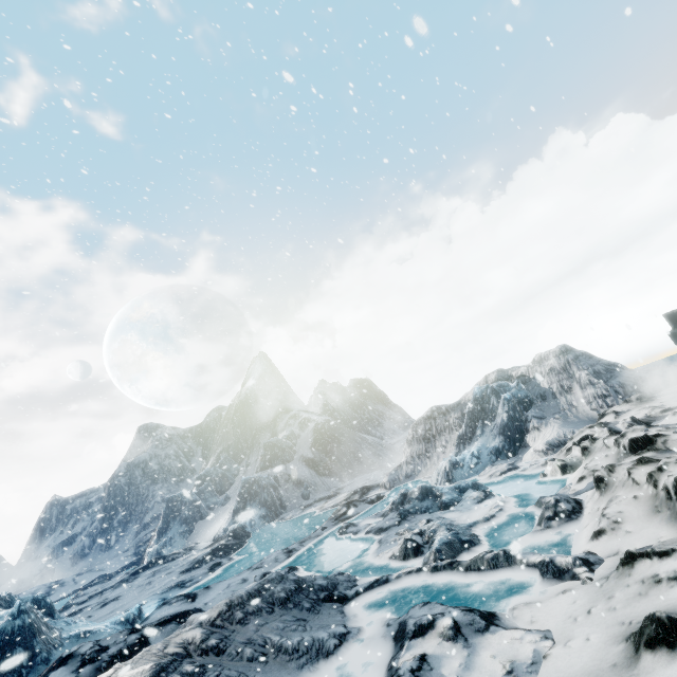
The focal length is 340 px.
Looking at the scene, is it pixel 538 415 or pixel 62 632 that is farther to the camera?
pixel 538 415

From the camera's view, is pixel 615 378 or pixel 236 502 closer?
pixel 615 378

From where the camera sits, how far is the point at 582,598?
20.7ft

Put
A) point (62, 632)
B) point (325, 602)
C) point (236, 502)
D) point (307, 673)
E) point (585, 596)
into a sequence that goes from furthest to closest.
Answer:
point (236, 502) > point (62, 632) > point (325, 602) > point (307, 673) > point (585, 596)

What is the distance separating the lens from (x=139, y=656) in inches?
341

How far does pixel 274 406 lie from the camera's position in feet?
231

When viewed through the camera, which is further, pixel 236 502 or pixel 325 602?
pixel 236 502

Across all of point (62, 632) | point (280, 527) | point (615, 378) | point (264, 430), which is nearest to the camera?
point (62, 632)

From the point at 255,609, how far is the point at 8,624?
13.3m

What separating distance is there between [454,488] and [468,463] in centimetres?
571

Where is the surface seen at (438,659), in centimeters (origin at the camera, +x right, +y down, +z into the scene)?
(186, 599, 631)

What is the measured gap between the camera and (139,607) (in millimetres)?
18141

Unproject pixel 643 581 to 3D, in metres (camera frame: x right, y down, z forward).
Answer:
(4.87, 3.87, 5.40)

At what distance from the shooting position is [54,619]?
18219mm

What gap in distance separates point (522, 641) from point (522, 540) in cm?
501

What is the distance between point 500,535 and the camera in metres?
11.8

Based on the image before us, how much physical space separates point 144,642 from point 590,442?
19.8 metres

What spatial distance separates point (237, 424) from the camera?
6950 centimetres

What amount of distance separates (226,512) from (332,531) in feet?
101

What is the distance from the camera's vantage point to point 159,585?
84.2 feet

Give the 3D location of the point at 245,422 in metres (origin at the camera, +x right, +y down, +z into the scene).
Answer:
(-18.99, 17.25, 69.44)

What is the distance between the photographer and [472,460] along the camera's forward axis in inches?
891

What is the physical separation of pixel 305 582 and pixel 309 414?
2092 inches
